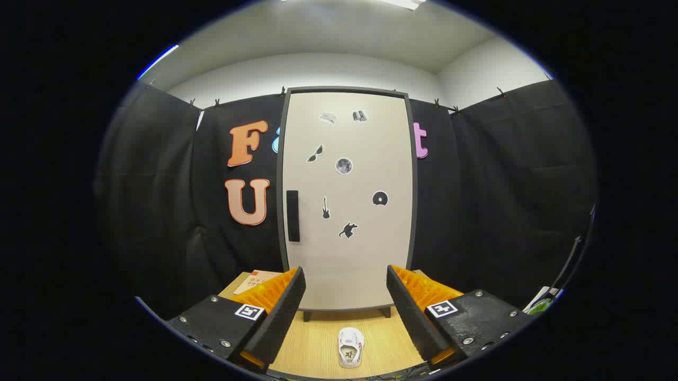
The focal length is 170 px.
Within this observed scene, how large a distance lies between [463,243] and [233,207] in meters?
1.554

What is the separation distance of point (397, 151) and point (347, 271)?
38.0 cm

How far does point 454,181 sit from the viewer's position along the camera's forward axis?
1057 mm

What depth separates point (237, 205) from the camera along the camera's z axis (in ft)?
2.989

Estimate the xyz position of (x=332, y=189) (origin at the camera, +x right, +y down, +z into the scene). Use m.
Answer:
(-0.026, -0.021, 0.403)

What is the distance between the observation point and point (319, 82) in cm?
94.2

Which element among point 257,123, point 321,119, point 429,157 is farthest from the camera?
point 429,157

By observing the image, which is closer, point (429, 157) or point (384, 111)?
point (384, 111)

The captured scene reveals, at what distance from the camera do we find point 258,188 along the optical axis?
907 millimetres

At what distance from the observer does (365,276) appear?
426mm

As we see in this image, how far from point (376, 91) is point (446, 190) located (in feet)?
3.128

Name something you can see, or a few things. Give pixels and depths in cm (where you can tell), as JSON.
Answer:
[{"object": "closed shoe cabinet door", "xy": [347, 201], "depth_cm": 40.8}, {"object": "bench", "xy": [318, 344]}, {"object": "white shoe", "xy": [350, 346]}]

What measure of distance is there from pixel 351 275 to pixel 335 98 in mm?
544

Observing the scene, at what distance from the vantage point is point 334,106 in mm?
390

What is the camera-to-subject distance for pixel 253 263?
3.135 feet

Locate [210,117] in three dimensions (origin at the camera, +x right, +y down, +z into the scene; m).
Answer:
(-0.952, -0.657, 0.825)

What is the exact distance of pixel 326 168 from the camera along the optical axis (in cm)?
39.9

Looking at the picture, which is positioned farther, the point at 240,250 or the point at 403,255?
the point at 240,250
